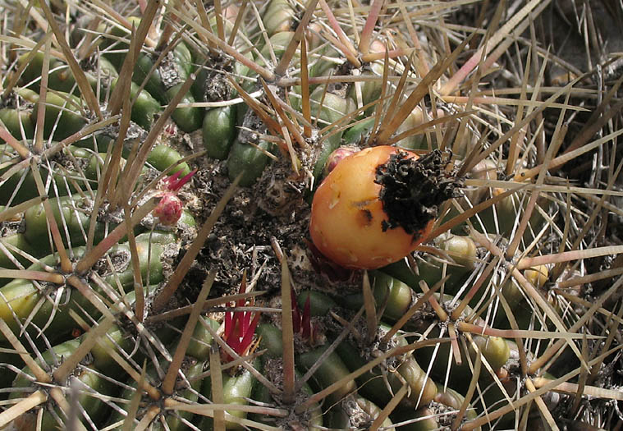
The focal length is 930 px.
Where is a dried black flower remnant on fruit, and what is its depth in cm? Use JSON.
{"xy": [415, 189], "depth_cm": 14.3}
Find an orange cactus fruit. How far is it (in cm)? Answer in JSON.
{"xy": [378, 206], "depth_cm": 14.5}
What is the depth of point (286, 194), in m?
0.17
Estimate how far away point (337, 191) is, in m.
0.15
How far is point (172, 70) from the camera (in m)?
0.18
